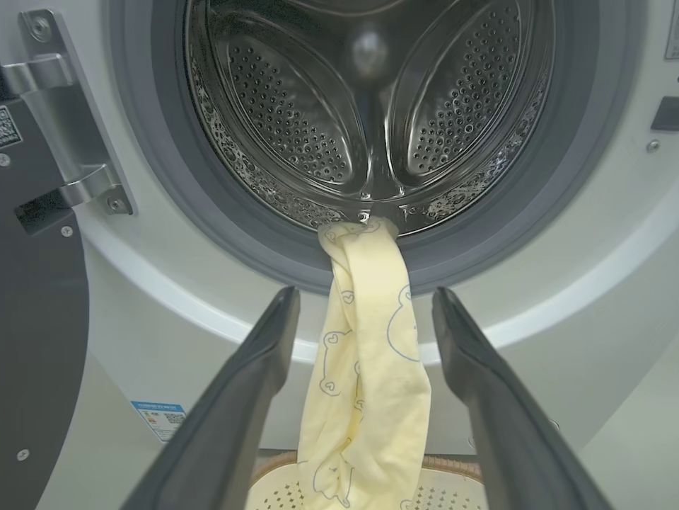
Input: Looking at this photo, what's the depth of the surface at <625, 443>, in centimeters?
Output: 45.9 centimeters or so.
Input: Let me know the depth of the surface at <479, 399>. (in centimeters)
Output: Maybe 7.2 centimeters.
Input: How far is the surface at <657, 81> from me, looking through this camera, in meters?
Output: Maybe 0.197 meters.
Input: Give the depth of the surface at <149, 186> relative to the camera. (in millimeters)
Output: Roughly 263 millimeters.
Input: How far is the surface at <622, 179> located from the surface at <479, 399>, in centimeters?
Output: About 25.7 centimeters apart.
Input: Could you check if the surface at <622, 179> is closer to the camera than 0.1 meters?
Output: nope
